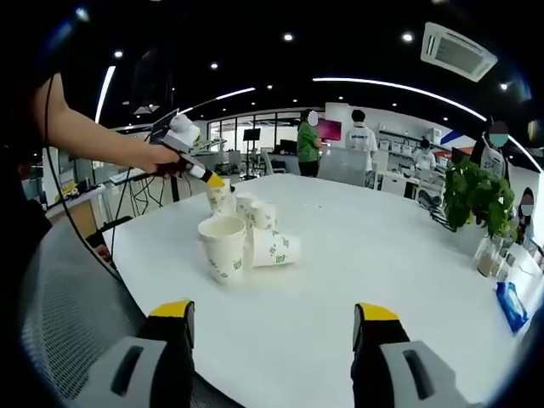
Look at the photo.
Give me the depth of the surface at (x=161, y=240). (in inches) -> 15.0 inches
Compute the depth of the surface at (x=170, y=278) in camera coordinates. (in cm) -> 26.3 centimetres
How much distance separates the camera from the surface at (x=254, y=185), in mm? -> 912 millimetres
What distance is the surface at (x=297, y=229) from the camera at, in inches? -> 18.1 inches
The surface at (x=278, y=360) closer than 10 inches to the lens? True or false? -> true
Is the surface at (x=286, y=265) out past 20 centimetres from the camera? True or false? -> true
